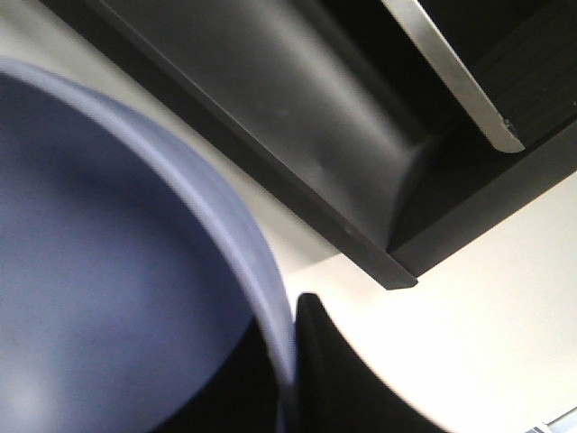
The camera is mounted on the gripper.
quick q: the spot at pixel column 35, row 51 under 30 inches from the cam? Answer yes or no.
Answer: Yes
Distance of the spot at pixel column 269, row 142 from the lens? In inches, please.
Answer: 11.7 inches
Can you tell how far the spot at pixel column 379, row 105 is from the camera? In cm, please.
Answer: 34.2 centimetres
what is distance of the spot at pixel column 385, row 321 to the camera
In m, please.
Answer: 0.468 metres
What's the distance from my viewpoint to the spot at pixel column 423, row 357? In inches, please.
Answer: 19.9 inches
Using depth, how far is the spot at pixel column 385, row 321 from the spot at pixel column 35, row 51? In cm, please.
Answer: 39.0 centimetres
